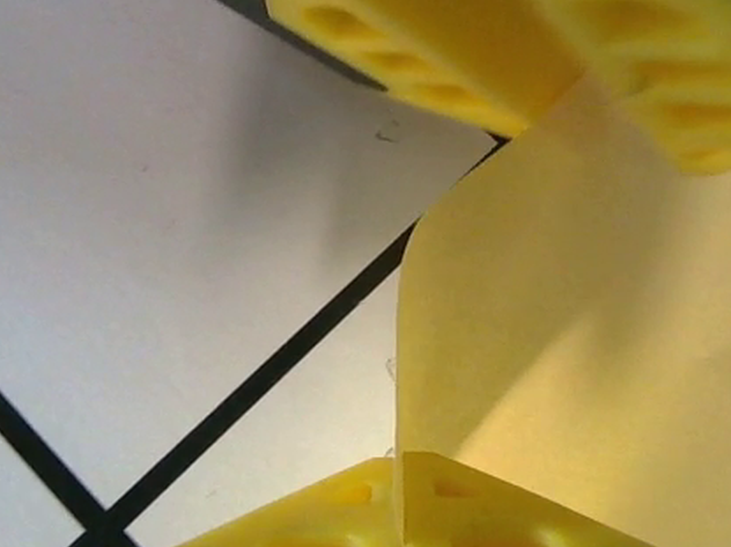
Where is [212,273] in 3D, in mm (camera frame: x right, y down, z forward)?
(-27, 0, 122)

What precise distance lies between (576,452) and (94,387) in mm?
81

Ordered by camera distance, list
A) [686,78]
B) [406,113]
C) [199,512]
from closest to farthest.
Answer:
[686,78], [199,512], [406,113]

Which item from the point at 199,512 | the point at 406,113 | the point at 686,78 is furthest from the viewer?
the point at 406,113

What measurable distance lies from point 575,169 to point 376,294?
0.150 feet

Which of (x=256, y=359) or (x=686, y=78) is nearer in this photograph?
(x=686, y=78)

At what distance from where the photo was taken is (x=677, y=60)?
2.31 inches

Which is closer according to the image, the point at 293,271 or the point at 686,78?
the point at 686,78

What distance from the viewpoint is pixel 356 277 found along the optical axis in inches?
4.96

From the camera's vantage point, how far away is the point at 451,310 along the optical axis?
12.5 centimetres

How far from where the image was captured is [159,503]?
11.0 centimetres

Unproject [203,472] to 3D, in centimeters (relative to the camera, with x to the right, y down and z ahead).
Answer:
(-2.6, 3.1, 11.2)

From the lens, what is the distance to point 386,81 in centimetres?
9.7

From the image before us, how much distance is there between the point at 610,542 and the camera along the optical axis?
0.220ft

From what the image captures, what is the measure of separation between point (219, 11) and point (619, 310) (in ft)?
0.32

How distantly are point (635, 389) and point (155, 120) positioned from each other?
10.1 centimetres

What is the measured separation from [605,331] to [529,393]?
0.02 m

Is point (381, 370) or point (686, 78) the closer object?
point (686, 78)

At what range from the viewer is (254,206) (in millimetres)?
127

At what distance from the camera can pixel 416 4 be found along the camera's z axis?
3.05 inches

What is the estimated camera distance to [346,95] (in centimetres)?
13.7

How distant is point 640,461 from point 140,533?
3.31 inches

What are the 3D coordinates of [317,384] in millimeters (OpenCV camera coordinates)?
(-8, 19, 119)
